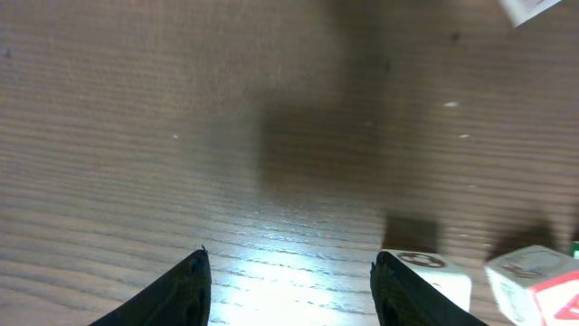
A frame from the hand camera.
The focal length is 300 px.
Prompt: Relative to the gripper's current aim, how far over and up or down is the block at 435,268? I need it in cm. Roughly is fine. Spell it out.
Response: seven centimetres to the right, three centimetres down

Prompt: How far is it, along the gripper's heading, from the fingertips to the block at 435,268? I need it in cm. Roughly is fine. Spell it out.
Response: three centimetres

